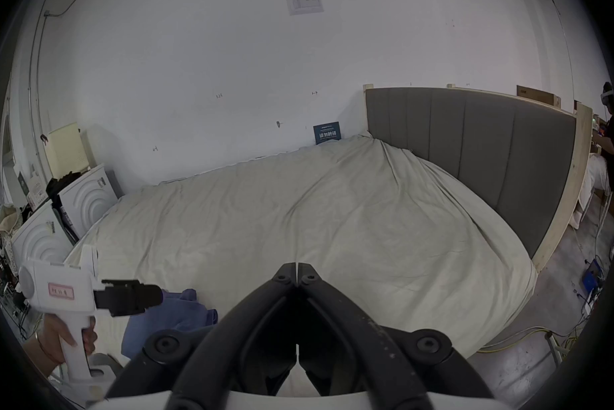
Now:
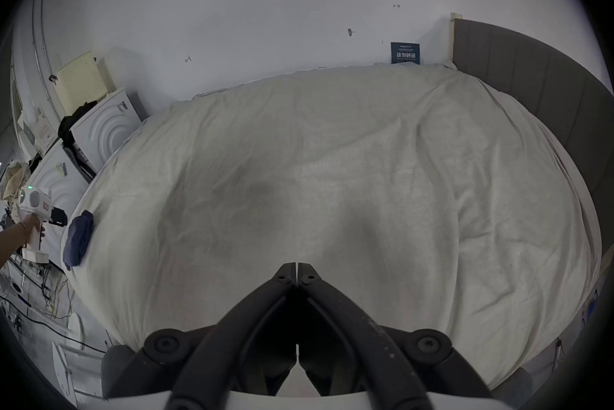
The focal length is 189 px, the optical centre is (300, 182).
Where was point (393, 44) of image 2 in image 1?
[315, 127]
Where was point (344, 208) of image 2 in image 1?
[229, 267]
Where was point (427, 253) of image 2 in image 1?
hidden
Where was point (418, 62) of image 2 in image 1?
[338, 138]
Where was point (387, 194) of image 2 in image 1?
[254, 258]
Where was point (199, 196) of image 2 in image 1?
[158, 262]
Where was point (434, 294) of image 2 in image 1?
hidden
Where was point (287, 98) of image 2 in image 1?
[221, 192]
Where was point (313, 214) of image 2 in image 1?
[213, 270]
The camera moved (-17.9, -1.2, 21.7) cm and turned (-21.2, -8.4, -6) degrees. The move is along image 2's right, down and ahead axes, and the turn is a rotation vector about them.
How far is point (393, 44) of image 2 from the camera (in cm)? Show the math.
In image 1: (315, 127)
Lens distortion: too large to triangulate
Depth ≈ 75.9 cm
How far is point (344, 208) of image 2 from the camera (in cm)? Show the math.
In image 1: (229, 267)
Lens distortion: too large to triangulate
Depth ≈ 25.6 cm
